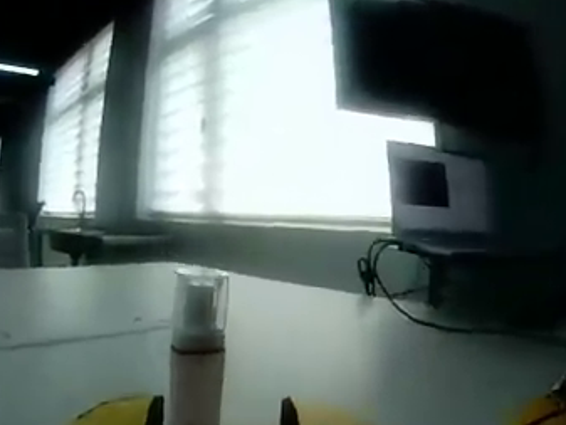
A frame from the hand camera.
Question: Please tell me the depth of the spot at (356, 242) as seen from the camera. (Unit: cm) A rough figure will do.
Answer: 128

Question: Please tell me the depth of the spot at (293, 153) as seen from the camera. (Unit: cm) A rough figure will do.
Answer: 153

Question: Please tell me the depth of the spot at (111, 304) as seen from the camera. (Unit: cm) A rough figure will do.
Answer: 54

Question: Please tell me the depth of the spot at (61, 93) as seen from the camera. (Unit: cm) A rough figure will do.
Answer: 334

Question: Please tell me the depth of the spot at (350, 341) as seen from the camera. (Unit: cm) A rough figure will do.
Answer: 47

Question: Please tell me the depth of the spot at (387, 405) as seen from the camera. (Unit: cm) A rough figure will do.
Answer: 28

